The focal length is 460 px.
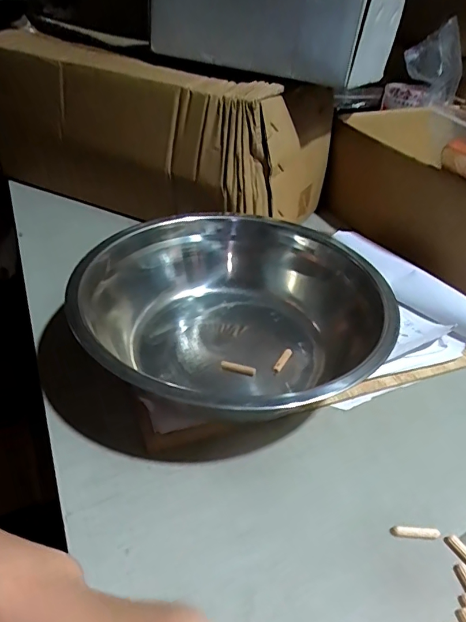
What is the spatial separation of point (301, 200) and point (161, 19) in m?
0.238

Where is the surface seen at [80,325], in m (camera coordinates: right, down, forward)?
(-0.103, 0.010, 0.310)

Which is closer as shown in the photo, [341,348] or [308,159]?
[341,348]

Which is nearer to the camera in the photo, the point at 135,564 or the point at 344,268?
the point at 135,564

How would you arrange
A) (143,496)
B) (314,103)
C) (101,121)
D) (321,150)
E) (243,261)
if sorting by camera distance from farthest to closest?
(101,121) → (321,150) → (314,103) → (243,261) → (143,496)

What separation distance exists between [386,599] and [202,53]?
0.543 meters

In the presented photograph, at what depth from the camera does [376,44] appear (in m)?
0.467

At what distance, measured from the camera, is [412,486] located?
321mm

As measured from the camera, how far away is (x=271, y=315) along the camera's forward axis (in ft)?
1.439

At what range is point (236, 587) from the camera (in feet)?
0.862

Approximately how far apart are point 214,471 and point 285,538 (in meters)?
0.064

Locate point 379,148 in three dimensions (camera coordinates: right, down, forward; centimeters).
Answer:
(17.0, -18.8, 53.1)

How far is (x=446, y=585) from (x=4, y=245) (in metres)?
0.987

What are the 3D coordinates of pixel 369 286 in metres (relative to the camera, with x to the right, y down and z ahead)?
(0.104, -0.019, 0.350)

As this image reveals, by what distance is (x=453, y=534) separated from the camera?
0.294 m

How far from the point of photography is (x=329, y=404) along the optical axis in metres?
0.372

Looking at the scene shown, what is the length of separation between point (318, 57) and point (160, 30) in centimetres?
15.9

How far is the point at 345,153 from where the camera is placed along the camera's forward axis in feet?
1.886

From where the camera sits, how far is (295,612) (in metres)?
0.255

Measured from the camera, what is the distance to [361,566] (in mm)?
275

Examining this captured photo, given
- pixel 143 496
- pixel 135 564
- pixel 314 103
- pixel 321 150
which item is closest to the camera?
pixel 135 564

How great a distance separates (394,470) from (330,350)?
0.101m

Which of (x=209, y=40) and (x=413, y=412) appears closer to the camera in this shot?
(x=413, y=412)
